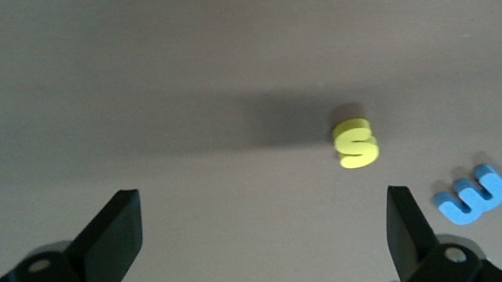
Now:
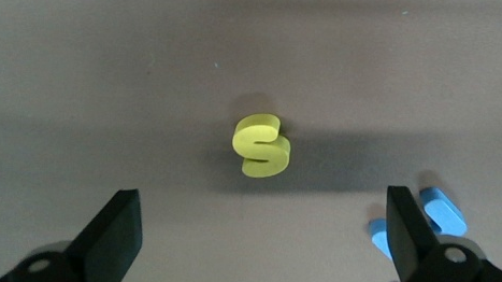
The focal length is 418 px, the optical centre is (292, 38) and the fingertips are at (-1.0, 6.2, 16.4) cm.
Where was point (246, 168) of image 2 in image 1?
[344, 161]
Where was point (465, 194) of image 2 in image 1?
out of view
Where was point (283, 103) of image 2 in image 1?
[370, 109]
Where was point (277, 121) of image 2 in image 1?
[367, 123]
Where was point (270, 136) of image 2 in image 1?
[364, 135]
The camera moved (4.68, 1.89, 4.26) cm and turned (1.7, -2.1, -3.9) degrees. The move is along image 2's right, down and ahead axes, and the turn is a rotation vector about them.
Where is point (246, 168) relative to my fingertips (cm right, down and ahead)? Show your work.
Same point in image 1: (344, 161)
Lens distortion: small
Without the rotation = (344, 161) rotated by (-1.7, 2.1, 3.9) degrees = (351, 179)
Disparity in x = 351 - 246 = 105 px
Pixels from centre = 351 - 292 = 59 px
Depth = (focal length * move right - pixels from centre * move ahead) / disparity = (418 * 4.68 - 59 * 4.26) / 105 = (1956.24 - 251.34) / 105 = 1704.9 / 105 = 16.2 cm
Right of the camera = (x - centre x) * depth / focal length = (246 - 292) * 16.2 / 418 = -1.8 cm
Down from the camera = (y - centre y) * depth / focal length = (168 - 38) * 16.2 / 418 = 5.0 cm
Offset = (right, down, depth) - fingertips = (-1.8, 5.0, 16.2) - (-1.0, 6.2, 16.4) = (-0.8, -1.2, -0.2) cm
Would closing now pinch that exact spot? maybe
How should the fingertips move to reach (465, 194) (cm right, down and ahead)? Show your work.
Same point in image 1: out of view, so can't triangulate
Depth by eye: about 17.2 cm
Right of the camera = (x - centre x) * depth / focal length = (465 - 292) * 17.2 / 418 = 7.1 cm
Down from the camera = (y - centre y) * depth / focal length = (194 - 38) * 17.2 / 418 = 6.4 cm
Offset = (right, down, depth) - fingertips = (7.1, 6.4, 17.2) - (-1.0, 6.2, 16.4) = (8.1, 0.2, 0.8) cm
Would closing now pinch that exact spot? no
